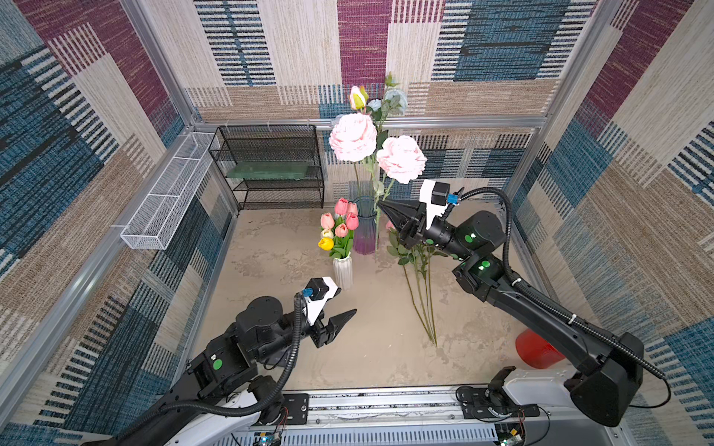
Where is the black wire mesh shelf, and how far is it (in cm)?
(266, 166), 110.3 cm
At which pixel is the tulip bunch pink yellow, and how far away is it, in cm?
(337, 230), 73.3 cm
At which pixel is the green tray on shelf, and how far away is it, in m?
(254, 170), 0.994 m
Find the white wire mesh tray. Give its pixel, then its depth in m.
(159, 217), 0.731 m
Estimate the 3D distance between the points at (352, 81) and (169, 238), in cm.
67.6
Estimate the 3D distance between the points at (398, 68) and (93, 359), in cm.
104.4
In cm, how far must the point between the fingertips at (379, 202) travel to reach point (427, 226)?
10.9
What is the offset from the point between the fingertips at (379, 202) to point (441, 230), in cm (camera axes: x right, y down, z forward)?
11.8, 5.8, -2.6
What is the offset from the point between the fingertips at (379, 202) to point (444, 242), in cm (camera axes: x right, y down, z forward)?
12.8, 8.0, -1.4
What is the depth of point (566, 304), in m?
0.923
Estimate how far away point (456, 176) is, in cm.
117.5
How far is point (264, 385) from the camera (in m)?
0.669
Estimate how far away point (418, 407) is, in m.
0.768
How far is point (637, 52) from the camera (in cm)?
66.5
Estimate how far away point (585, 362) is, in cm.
42.3
